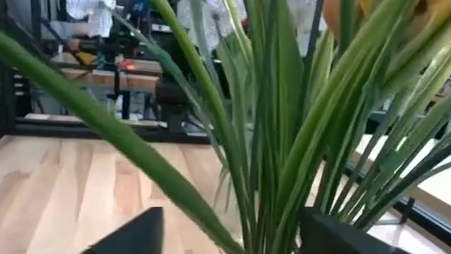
How far across, left or right, is the green stems at pixel <275, 181> from the jaws, in m?
0.014 m to the right
How far is the green stems at pixel <275, 181> displaced vertically from the end effector's aim, in the end effector frame, in m?
0.009 m up
remaining gripper advance to the green stems at pixel <275, 181>, in m?
0.016 m
